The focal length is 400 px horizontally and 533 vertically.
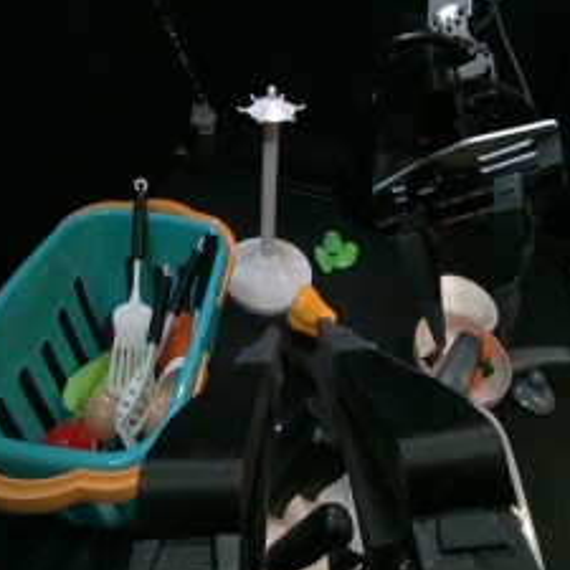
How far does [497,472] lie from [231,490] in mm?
40

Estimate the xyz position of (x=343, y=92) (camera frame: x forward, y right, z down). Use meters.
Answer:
(0.836, 0.124, -0.307)

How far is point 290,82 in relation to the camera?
2.806 feet

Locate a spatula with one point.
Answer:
(133, 307)

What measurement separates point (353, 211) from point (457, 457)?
0.66 m

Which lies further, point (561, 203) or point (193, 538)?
point (561, 203)

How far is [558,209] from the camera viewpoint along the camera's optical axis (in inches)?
30.80

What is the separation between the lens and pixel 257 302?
0.53 m

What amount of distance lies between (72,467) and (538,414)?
476mm

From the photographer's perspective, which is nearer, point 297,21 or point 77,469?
point 77,469

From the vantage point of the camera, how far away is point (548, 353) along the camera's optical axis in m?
0.47

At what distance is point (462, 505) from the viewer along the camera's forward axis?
0.197 feet

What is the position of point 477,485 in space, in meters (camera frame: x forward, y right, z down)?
(0.060, 0.029, 0.023)

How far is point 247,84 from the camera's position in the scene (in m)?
0.88

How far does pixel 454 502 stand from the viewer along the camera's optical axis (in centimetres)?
6.0

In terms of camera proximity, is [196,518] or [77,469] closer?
[196,518]

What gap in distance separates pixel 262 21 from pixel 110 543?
0.75 meters

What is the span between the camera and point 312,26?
0.80 metres
